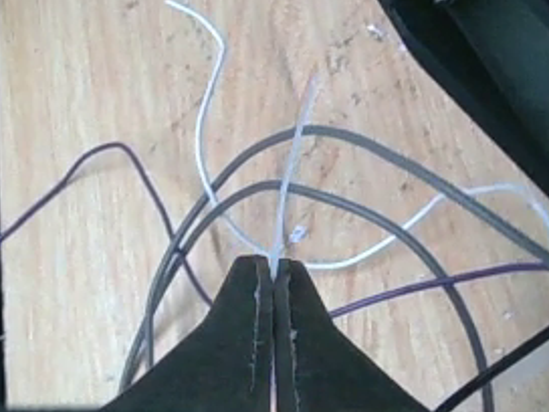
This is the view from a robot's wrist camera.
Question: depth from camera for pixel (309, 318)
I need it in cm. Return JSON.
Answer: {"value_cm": 11.0}

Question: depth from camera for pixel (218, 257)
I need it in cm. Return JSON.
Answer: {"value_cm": 27.2}

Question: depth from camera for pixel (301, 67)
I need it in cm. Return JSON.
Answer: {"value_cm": 28.7}

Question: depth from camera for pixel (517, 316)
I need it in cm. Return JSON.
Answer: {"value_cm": 23.4}

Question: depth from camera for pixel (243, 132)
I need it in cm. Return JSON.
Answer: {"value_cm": 28.6}

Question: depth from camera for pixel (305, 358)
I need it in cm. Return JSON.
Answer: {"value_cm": 9.5}

